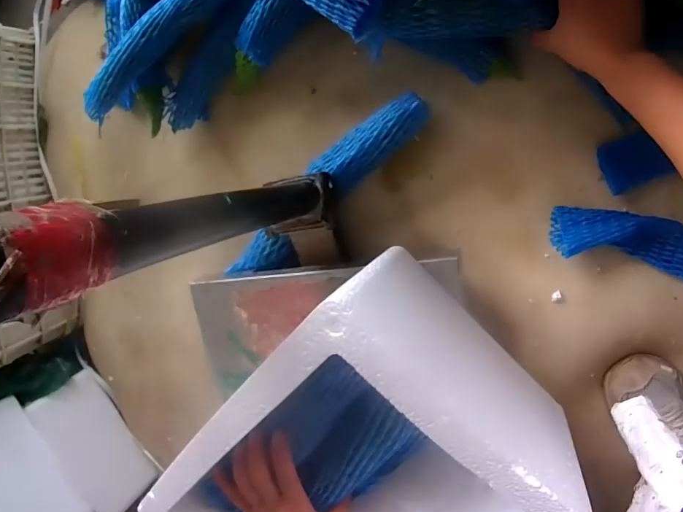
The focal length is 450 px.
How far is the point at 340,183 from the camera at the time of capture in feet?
1.46

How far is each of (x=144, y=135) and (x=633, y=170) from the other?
0.59 meters

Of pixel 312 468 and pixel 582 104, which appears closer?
pixel 312 468

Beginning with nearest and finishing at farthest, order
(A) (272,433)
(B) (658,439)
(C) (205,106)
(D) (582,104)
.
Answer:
(B) (658,439) < (A) (272,433) < (D) (582,104) < (C) (205,106)

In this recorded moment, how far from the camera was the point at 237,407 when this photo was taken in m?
0.27

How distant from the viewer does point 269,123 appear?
0.50 m

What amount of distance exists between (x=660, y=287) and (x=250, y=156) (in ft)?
1.56

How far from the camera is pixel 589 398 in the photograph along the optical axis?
1.393 feet

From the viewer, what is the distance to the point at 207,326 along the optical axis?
0.48 meters

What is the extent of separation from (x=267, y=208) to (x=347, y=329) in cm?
12.5

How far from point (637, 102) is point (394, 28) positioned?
216mm

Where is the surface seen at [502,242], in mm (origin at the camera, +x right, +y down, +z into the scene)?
(161, -14, 431)

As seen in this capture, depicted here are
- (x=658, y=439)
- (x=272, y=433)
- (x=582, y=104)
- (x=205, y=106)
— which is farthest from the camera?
(x=205, y=106)

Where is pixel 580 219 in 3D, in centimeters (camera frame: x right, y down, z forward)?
(22.6, -3.5, 38.3)

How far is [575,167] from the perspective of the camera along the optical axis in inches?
15.48

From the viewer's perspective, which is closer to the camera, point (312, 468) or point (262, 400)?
point (262, 400)

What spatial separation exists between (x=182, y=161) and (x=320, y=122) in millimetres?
192

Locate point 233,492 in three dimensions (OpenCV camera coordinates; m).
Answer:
(-0.109, 0.207, 0.356)

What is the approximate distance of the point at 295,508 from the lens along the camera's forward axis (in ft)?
1.13

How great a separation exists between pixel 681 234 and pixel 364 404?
13.36 inches

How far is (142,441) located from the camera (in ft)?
2.30

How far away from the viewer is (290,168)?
50.1 cm
